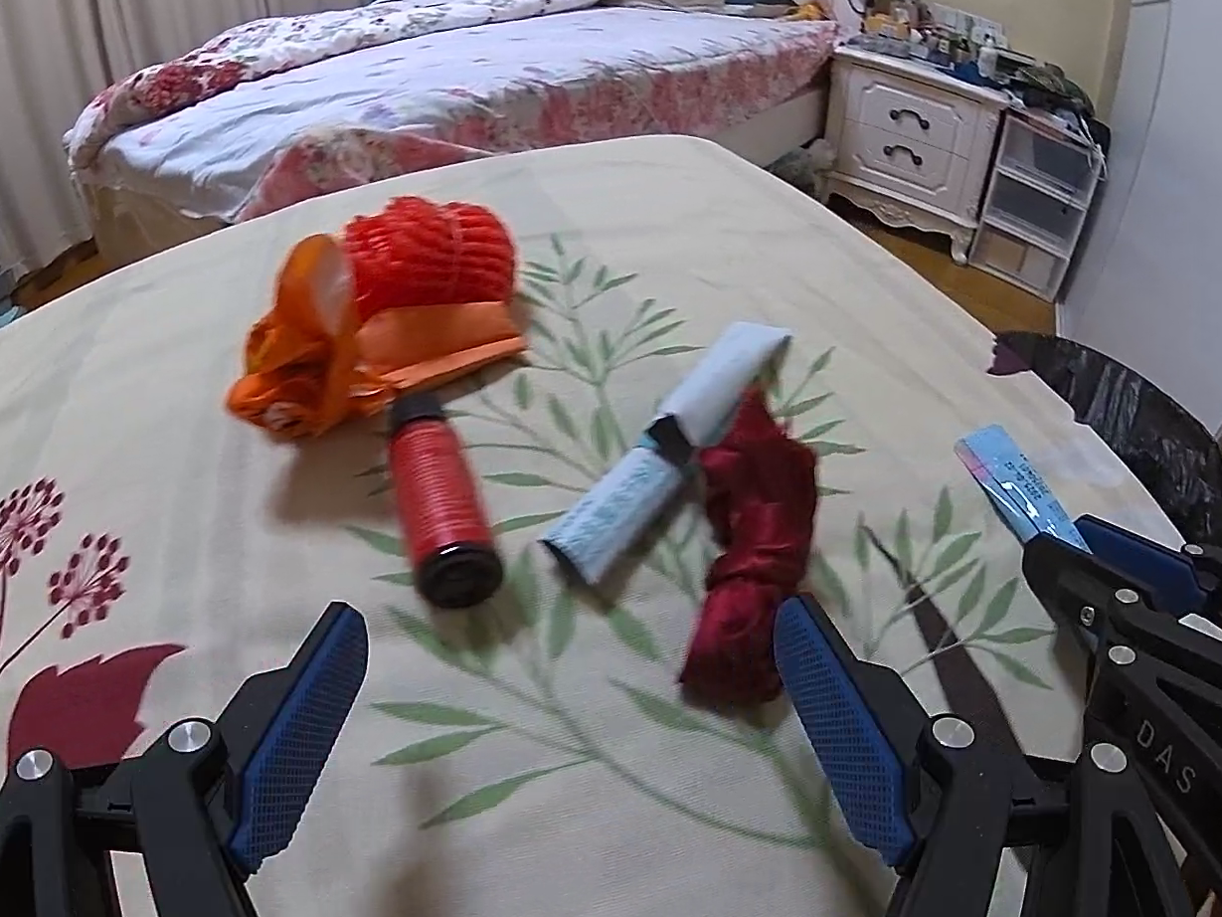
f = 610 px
Q: In this image, which is closer: the dark red crumpled cloth or the wrapper? Format: JSON
A: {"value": "dark red crumpled cloth"}
Q: What is the depth value of the pale blue tube? In m, please. Round it. Format: JSON
A: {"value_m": 0.17}
Q: Tell me how wide the red bottle is. In m, please. Round it. Format: JSON
A: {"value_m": 0.02}
Q: Depth estimate for the red bottle, please. In m, please. Round it. Format: JSON
A: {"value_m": 0.15}
